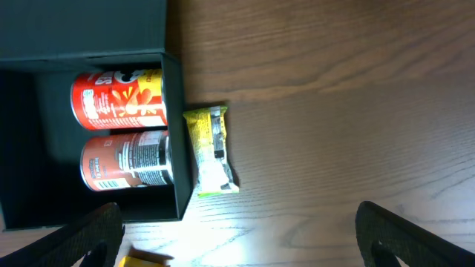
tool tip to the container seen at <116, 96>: 21.5 cm
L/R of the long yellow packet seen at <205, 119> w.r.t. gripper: left
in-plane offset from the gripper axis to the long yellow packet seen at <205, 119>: 4.0 cm left / 4.1 cm down
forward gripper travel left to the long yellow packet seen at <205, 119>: 21.5 cm
